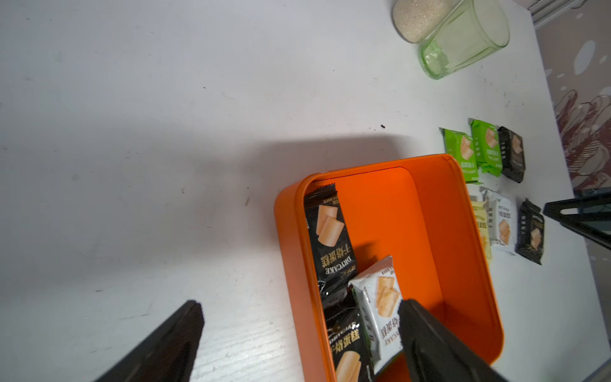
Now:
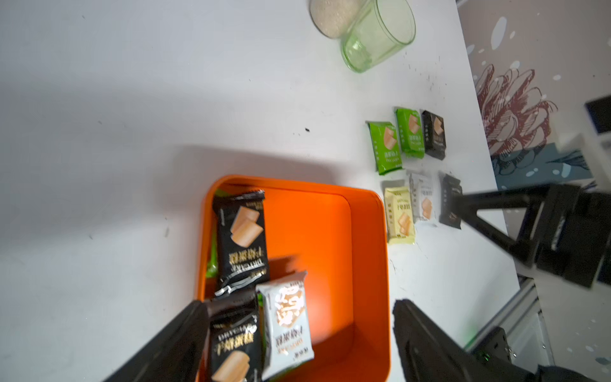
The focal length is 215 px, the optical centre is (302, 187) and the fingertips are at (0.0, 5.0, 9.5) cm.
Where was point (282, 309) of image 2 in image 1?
[380, 299]
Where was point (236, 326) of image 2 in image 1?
[343, 327]
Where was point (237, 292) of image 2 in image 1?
[332, 292]
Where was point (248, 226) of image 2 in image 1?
[331, 224]
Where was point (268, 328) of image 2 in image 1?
[369, 321]
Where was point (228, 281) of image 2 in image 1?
[325, 285]
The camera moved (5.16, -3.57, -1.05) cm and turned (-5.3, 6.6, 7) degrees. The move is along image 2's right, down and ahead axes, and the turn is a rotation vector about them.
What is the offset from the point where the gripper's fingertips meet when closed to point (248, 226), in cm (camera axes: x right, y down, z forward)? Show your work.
Same point in image 1: (331, 224)
Lens distortion: small
Without the rotation = (331, 224) rotated by (5.3, -6.6, -7) degrees = (309, 201)
Parallax in x = 309 - 248 = 61 px
Pixels from centre = 309 - 302 = 7 px
Depth = (focal length × move right - pixels from centre × move ahead) / parallax = (215 × 5.16 - 7 × (-1.05)) / 61 = (1109.4 - (-7.35)) / 61 = 1116.75 / 61 = 18.3 cm
Right of the camera = (x - centre x) × depth / focal length = (248 - 302) × 18.3 / 215 = -4.6 cm
Down from the camera = (y - centre y) × depth / focal length = (226 - 187) × 18.3 / 215 = 3.3 cm
Offset = (right, down, depth) - fingertips = (-4.6, 3.3, 18.3) - (0.0, 5.0, 9.5) = (-4.6, -1.7, 8.8) cm
Between the fingers? no
